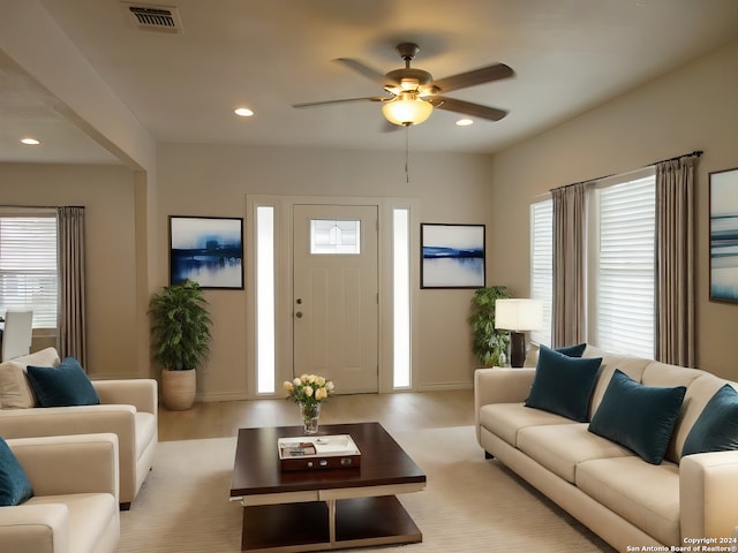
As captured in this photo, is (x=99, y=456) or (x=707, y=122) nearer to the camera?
(x=99, y=456)

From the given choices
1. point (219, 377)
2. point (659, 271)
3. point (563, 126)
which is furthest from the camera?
point (219, 377)

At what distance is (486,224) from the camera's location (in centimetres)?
668

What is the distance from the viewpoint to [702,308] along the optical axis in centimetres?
360

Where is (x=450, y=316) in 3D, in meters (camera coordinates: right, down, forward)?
(0.94, 0.46, 6.60)

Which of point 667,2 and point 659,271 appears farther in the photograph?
point 659,271

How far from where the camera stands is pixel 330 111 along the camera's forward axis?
478 cm

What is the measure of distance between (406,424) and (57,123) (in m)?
4.04

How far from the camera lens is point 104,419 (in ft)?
10.2

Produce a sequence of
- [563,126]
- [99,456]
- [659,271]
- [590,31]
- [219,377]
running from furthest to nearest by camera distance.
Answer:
1. [219,377]
2. [563,126]
3. [659,271]
4. [590,31]
5. [99,456]

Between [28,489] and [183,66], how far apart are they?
2.63m

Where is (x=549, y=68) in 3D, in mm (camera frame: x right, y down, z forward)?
(1201, -1386, 3781)

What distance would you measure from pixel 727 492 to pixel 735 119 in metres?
2.27

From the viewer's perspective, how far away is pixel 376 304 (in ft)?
21.1

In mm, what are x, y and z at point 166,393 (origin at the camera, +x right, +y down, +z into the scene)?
(-2017, 1166, 5660)

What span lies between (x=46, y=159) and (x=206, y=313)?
2.71 meters

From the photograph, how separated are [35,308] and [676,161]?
22.9 feet

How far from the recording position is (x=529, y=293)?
583 centimetres

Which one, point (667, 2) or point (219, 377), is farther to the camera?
point (219, 377)

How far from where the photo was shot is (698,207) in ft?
11.9

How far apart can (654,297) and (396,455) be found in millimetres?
2227

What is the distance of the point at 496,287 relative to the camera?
634 centimetres

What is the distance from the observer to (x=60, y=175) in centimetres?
688
